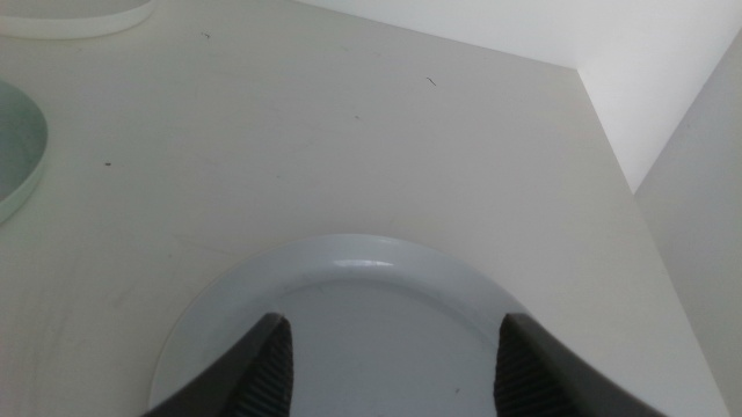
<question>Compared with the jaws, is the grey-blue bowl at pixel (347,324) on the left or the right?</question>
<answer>left</answer>
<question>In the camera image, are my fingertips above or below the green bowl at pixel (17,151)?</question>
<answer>below</answer>
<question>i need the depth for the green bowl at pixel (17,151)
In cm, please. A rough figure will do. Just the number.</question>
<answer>32</answer>
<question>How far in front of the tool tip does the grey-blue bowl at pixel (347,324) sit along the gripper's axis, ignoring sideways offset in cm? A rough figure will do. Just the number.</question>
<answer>13</answer>
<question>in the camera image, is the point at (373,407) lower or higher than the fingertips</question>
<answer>lower</answer>
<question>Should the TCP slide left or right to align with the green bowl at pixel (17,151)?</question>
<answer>left</answer>
